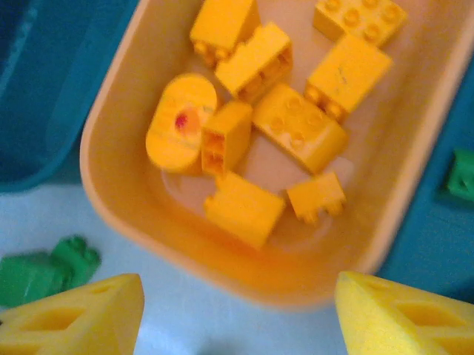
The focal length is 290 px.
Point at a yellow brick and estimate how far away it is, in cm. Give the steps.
Pixel: (259, 63)
Edges: (228, 90), (287, 36)
Size in pixels = √((287 − 228)² + (90 − 36)²) = 80 px
Real size ≈ 4.8 cm
Distance from the camera = focal length × real size ÷ size in pixels = 290 × 4.8 ÷ 80 = 17.4 cm
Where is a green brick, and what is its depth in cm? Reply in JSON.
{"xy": [460, 186], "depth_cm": 14.9}
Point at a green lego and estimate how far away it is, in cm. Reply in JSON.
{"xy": [71, 251], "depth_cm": 21.0}
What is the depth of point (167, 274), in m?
0.21
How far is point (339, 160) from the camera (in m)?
0.19
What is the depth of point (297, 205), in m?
0.18
